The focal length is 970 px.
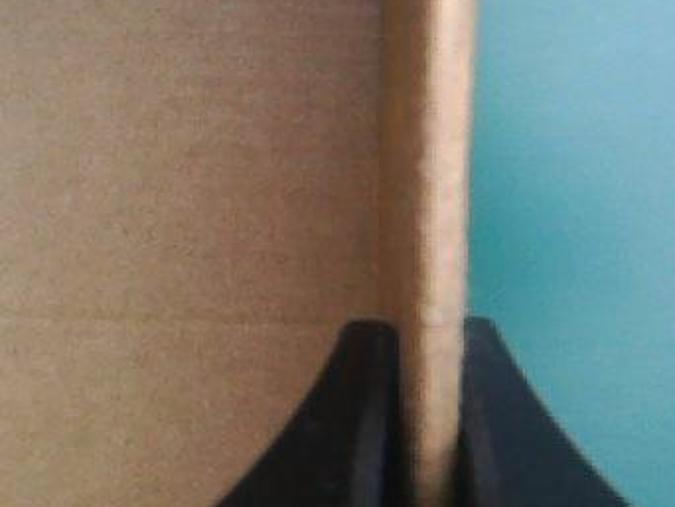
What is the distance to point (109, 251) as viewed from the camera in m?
0.20

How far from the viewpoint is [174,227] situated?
194 mm

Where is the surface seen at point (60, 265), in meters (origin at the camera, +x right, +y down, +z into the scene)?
(-0.054, 0.002, 0.199)

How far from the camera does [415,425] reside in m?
0.10

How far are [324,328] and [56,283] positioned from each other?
0.176ft

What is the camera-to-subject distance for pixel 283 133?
186 mm

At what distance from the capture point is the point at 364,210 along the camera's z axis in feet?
0.61

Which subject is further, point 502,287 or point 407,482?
point 502,287

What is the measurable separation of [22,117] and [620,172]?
11.9 cm

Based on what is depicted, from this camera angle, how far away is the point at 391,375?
0.344 feet

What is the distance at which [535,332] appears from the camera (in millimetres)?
202

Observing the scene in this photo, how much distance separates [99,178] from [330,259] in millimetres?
48

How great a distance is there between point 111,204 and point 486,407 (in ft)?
0.38

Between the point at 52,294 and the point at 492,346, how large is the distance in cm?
11.6

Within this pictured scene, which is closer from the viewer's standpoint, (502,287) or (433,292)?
(433,292)

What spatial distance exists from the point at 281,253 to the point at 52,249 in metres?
0.04

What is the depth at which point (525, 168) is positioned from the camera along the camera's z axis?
19.5cm

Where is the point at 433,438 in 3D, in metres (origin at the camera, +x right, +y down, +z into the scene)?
(0.009, 0.018, 0.098)

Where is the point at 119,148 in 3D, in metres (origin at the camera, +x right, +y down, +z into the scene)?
(-0.042, -0.020, 0.192)

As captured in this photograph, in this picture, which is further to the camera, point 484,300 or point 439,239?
point 484,300

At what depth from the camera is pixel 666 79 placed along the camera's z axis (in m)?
0.19
